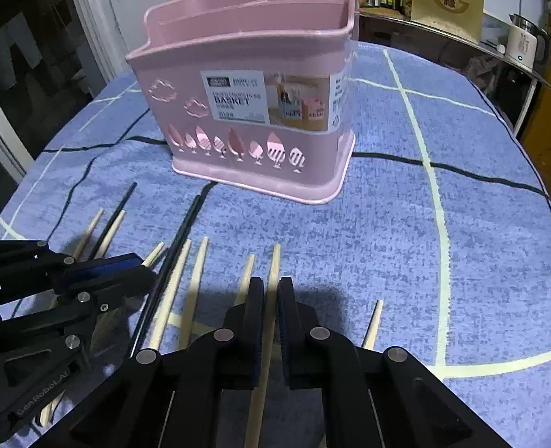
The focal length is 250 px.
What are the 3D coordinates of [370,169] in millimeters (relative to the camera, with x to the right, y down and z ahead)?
(72, -41, 178)

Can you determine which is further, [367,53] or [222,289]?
[367,53]

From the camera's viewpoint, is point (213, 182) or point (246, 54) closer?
point (246, 54)

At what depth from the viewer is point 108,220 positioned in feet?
0.581

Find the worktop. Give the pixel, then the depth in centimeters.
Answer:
(472, 234), 13.4 centimeters

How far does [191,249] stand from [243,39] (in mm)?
126

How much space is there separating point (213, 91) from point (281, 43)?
0.173 ft

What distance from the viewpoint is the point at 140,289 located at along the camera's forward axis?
0.420ft

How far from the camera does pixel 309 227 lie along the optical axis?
15.4 cm

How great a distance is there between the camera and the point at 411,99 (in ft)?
0.796

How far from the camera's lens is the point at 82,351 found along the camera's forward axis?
0.070 metres

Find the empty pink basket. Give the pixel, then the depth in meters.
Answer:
(253, 112), 0.128 meters

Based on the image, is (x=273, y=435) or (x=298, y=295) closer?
(x=273, y=435)

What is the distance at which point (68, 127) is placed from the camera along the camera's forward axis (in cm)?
33.5

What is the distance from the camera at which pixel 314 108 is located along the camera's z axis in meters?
0.112

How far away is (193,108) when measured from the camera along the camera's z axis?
0.462 feet

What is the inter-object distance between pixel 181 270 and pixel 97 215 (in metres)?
0.112

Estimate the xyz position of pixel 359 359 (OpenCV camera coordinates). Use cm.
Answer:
(2.8, 4.4, 6.9)

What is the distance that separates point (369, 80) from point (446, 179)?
7.45 inches
